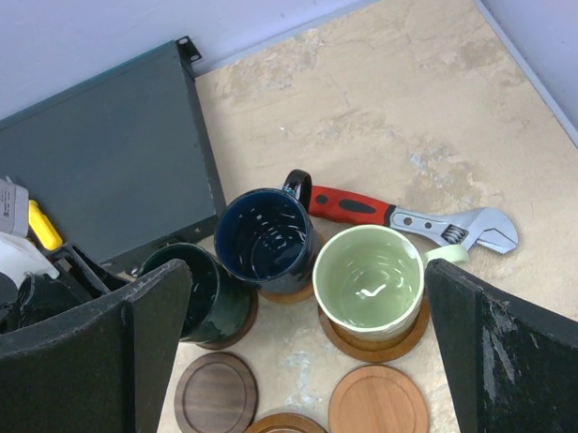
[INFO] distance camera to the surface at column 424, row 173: 44.1 cm.
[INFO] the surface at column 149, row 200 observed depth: 47.8 cm.
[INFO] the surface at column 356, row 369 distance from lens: 37.9 cm.
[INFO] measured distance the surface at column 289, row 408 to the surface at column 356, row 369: 7.5 cm.
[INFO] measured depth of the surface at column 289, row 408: 38.9 cm.
